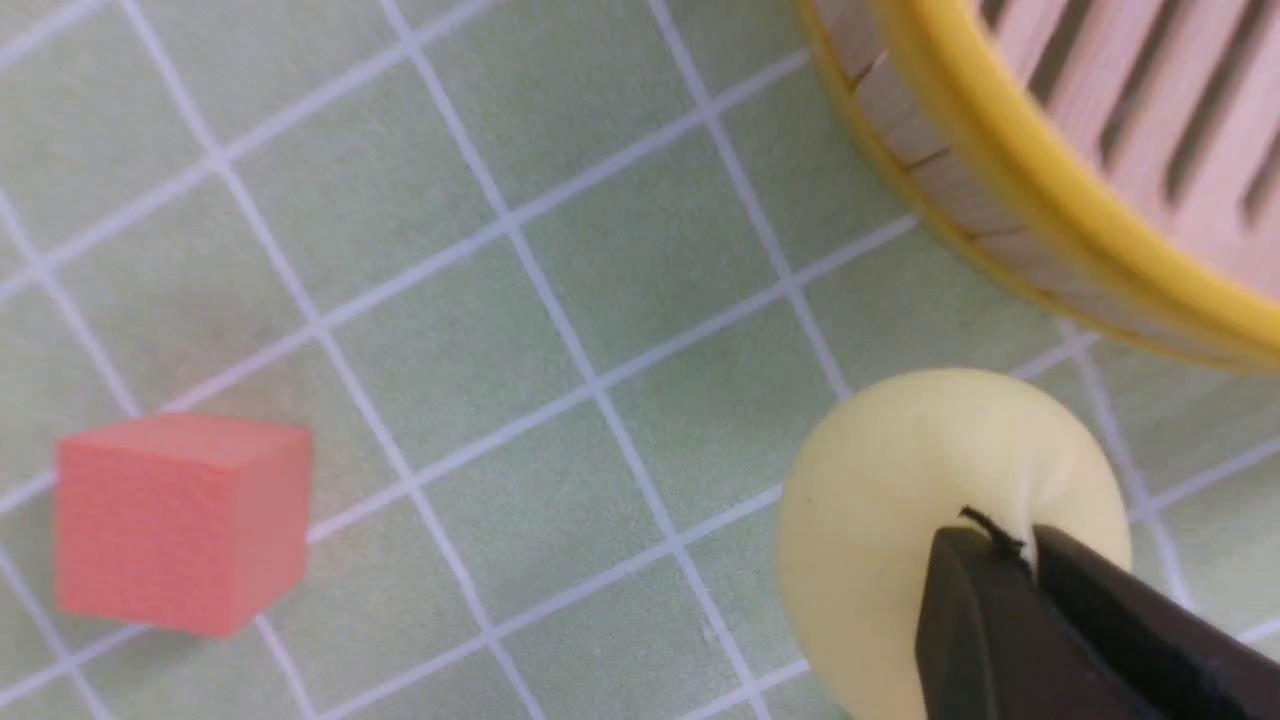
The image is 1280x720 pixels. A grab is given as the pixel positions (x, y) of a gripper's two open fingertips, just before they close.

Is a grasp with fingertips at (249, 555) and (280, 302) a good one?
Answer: No

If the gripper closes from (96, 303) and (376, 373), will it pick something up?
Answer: No

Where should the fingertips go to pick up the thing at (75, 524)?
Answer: [[142, 321], [158, 642]]

